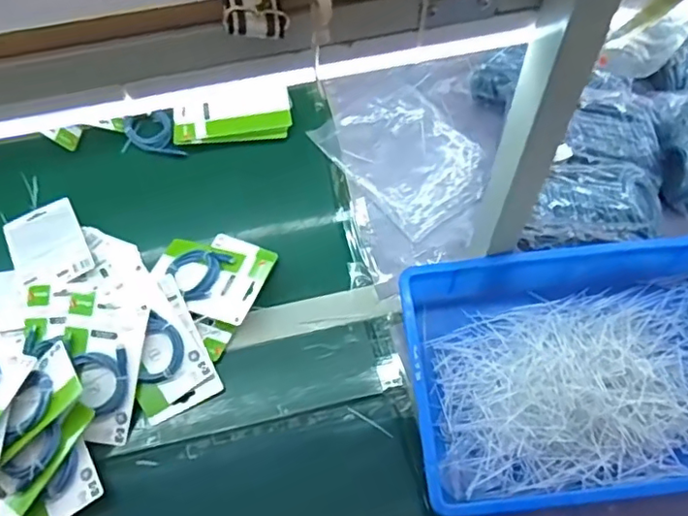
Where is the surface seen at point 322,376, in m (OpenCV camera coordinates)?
(-0.028, 0.154, 0.731)

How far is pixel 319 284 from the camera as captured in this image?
843 millimetres

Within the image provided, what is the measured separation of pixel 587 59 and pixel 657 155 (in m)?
0.401

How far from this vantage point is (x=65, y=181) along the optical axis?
35.77 inches

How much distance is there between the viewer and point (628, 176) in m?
0.749

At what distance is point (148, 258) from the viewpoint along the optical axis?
0.851 meters

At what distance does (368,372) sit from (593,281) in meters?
0.318

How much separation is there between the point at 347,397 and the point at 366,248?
0.221 m

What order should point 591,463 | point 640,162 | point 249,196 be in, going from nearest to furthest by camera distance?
point 591,463
point 640,162
point 249,196

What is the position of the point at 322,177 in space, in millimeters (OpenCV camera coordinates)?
(-33, -121, 891)

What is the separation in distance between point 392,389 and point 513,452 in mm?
164

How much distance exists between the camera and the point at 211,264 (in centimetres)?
78.9

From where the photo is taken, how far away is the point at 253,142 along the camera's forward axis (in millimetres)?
927

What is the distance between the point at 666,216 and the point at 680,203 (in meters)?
0.029

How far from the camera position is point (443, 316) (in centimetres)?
73.6

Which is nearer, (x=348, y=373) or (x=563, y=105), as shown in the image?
(x=563, y=105)

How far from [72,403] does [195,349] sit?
152 millimetres

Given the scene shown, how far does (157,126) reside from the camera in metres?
0.941

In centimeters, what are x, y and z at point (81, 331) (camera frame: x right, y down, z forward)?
(-32.2, 9.1, 70.9)

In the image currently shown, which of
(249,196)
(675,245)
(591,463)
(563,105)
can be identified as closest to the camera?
(563,105)

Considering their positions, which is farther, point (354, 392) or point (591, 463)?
point (354, 392)

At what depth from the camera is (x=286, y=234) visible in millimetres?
845

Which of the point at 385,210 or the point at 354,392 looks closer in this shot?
the point at 354,392
